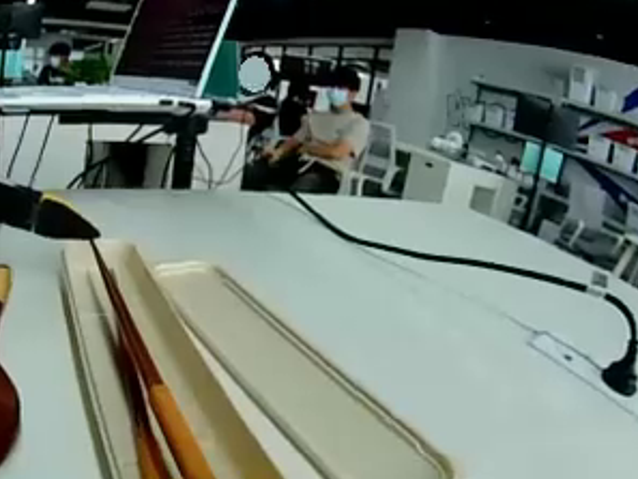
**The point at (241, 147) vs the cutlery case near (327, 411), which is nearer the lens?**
The cutlery case near (327, 411).

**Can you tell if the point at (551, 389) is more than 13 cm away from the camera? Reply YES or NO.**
YES.

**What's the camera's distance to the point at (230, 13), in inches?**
20.0 in.

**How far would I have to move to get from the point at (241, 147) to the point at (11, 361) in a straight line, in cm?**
192.2 cm.

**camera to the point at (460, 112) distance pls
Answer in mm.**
5465 mm.

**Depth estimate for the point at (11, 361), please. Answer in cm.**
17.8 cm.

